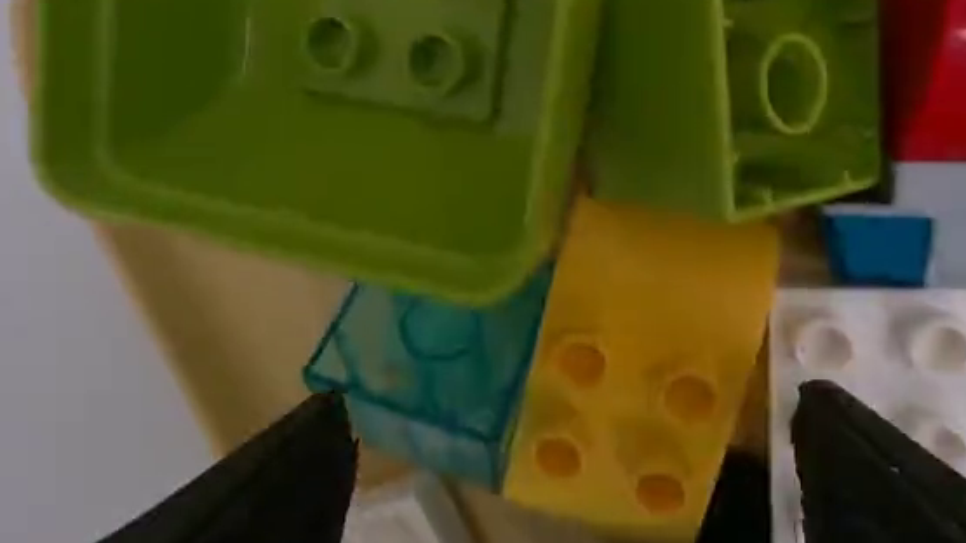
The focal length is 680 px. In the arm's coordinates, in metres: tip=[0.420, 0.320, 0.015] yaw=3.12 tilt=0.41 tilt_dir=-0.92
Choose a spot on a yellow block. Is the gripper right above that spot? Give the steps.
Yellow block: at (658, 364)
Spot straight below the gripper: (597, 383)
Gap right in the picture: about 0.009 m
Gap up in the picture: about 0.003 m
Picture right, in the arm's axes = (cos(yaw), sin(yaw)) = (cos(3.12), sin(3.12)) = (-1.000, 0.022)
Picture up, in the arm's axes = (-sin(yaw), cos(yaw)) = (-0.022, -1.000)
Move = gap right * picture right + gap up * picture up = 0.009 * (-1.000, 0.022) + 0.003 * (-0.022, -1.000) = (-0.009, -0.003) m
Goal = tip + move = (0.420, 0.320) + (-0.009, -0.003) = (0.411, 0.317) m
Distance to move = sqrt((-0.009)^2 + (-0.003)^2) = 0.009 m
Lined up (within 0.02 m)? 0.009 < 0.02, so yes
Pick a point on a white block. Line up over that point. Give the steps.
White block: at (879, 387)
Spot straight below the gripper: (597, 383)
Gap right in the picture: about 0.043 m
Gap up in the picture: about -0.001 m
Picture right, in the arm's axes = (cos(yaw), sin(yaw)) = (cos(3.12), sin(3.12)) = (-1.000, 0.022)
Picture up, in the arm's axes = (-sin(yaw), cos(yaw)) = (-0.022, -1.000)
Move = gap right * picture right + gap up * picture up = 0.043 * (-1.000, 0.022) + (-0.001) * (-0.022, -1.000) = (-0.043, 0.002) m
Goal = tip + move = (0.420, 0.320) + (-0.043, 0.002) = (0.377, 0.322) m
Distance to move = sqrt((-0.043)^2 + 0.002^2) = 0.043 m
Lined up to begin with (within 0.02 m)? 0.043 >= 0.02, so no
